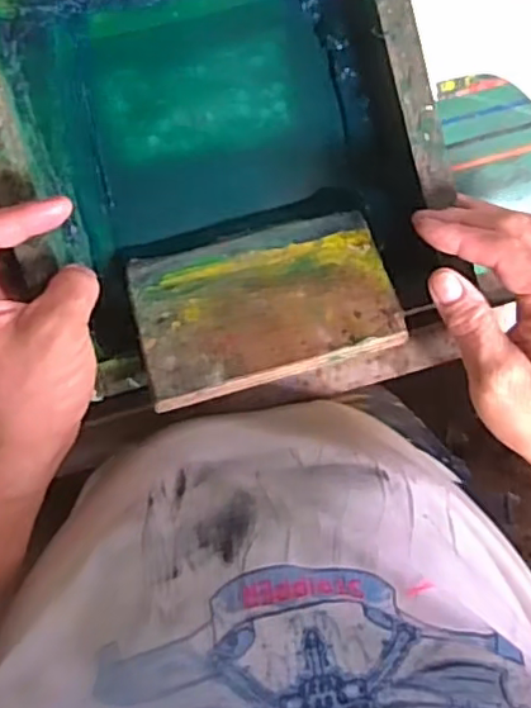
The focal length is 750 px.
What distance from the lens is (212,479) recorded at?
401 mm

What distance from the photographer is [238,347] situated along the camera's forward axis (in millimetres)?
415

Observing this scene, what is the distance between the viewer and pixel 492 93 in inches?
18.20

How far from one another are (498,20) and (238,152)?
0.189 meters

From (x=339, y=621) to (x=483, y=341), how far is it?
0.493 ft

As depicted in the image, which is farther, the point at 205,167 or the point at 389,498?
the point at 205,167

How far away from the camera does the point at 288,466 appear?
40.1 cm

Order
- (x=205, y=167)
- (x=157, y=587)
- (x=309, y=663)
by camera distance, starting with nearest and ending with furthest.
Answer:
(x=309, y=663)
(x=157, y=587)
(x=205, y=167)

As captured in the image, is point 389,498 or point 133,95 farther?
point 133,95

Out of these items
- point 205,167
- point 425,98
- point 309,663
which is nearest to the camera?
point 309,663

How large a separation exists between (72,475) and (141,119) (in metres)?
0.226

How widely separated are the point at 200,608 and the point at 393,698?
92 mm

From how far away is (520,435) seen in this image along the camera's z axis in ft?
1.248

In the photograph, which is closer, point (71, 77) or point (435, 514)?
point (435, 514)

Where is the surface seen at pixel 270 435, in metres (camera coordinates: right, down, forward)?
(0.004, 0.046, 0.442)

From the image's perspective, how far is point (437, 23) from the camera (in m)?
0.458

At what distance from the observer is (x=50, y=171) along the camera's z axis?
1.476 ft

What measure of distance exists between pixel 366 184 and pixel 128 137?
0.486ft

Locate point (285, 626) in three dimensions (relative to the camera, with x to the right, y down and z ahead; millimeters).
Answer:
(10, 117, 336)

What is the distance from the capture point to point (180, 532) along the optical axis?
1.225ft

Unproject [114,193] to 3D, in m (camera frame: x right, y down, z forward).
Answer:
(-0.091, -0.098, 0.455)

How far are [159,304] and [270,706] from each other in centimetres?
21.6

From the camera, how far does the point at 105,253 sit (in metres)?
0.460
